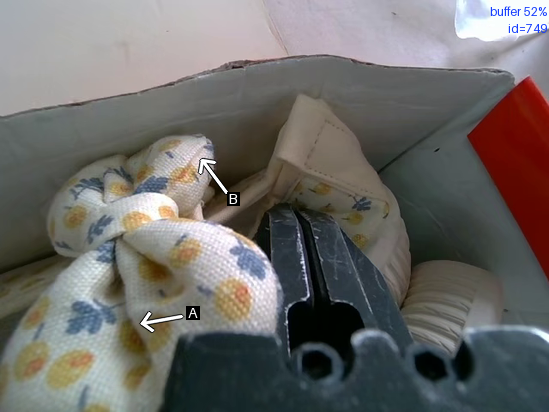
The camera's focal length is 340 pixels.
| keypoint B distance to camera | 76 millimeters |
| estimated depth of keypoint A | 56 millimeters |
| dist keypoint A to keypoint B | 36 millimeters |
